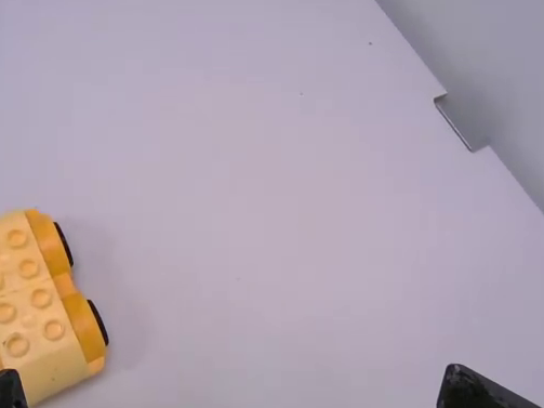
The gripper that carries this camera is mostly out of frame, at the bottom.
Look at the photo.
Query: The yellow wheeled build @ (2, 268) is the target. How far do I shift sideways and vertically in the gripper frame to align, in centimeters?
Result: 10.4 centimetres left; 2.4 centimetres down
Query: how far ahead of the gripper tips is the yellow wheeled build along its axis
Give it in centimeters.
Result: approximately 9.4 centimetres
